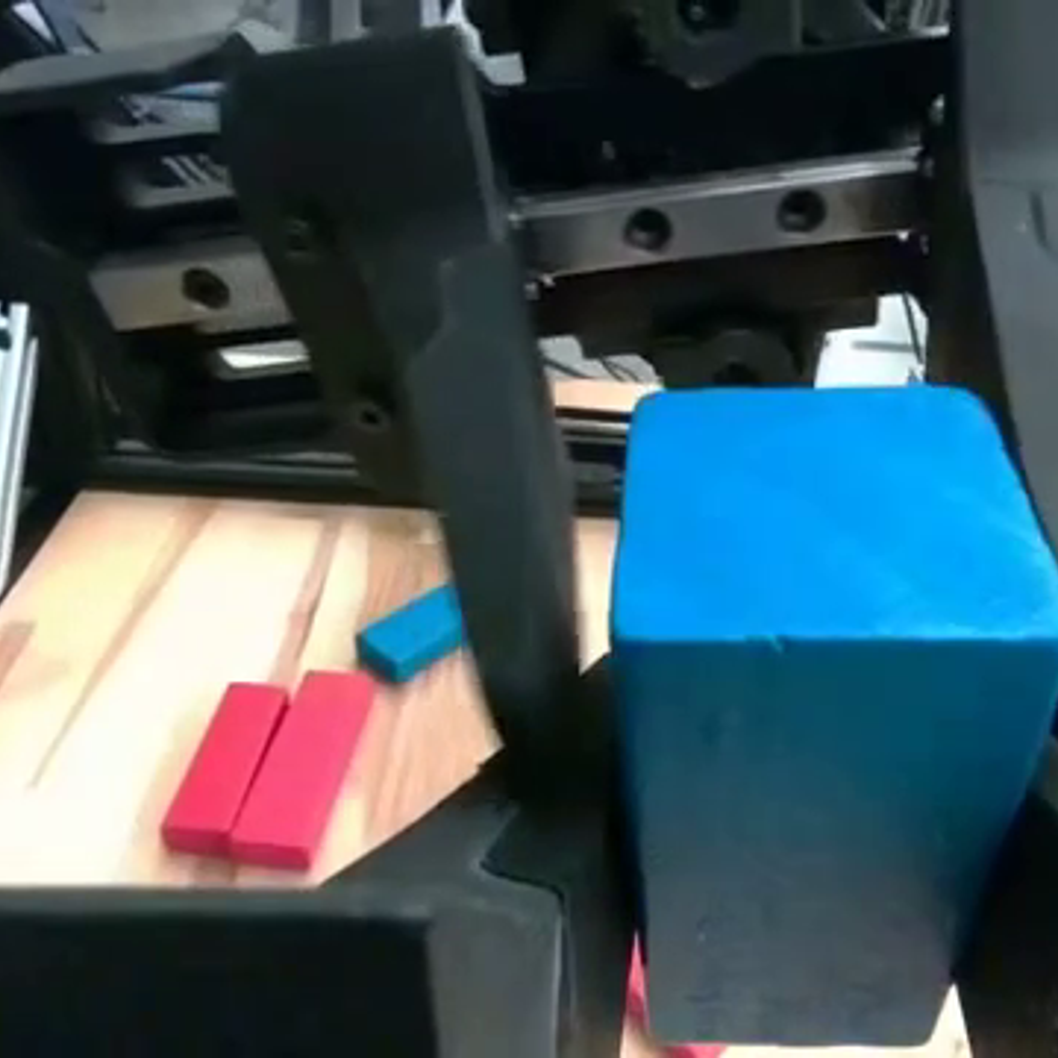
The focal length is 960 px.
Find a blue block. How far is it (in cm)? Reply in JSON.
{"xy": [841, 615], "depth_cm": 6.0}
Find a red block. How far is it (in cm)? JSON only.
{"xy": [327, 718], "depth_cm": 39.3}
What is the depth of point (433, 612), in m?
0.46
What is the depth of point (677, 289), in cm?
13.6
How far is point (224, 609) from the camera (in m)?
0.46
